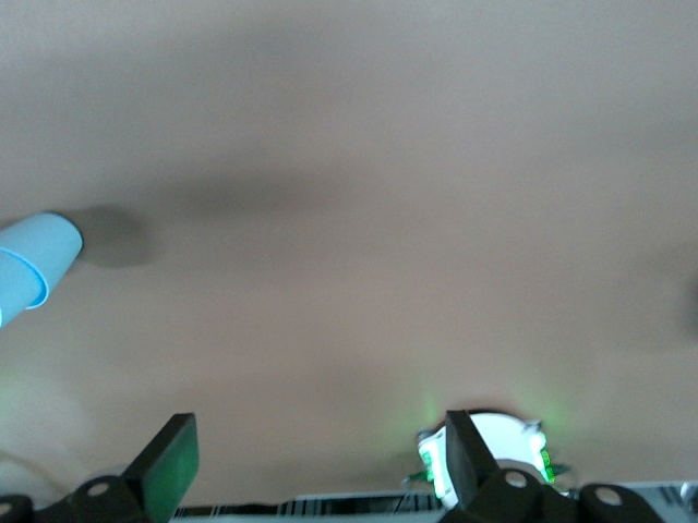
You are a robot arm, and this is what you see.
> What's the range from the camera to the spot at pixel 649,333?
Its depth is about 51.9 centimeters.
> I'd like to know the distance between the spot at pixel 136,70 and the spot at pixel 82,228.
~19.7 centimeters
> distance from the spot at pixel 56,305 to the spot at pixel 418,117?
About 49.8 centimeters, straight-line.
